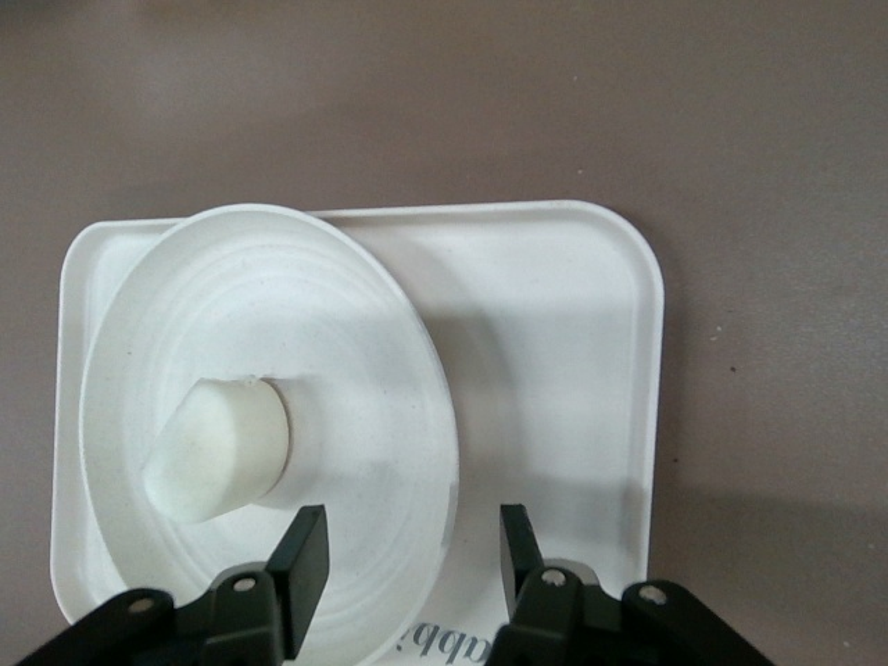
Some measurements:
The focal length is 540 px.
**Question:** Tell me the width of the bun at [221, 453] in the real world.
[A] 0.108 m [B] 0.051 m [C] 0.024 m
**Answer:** [B] 0.051 m

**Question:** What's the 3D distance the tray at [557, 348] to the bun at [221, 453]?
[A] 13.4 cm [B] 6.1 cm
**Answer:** [A] 13.4 cm

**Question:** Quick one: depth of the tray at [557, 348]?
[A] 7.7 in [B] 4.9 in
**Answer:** [A] 7.7 in

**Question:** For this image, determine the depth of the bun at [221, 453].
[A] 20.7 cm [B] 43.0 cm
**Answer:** [A] 20.7 cm

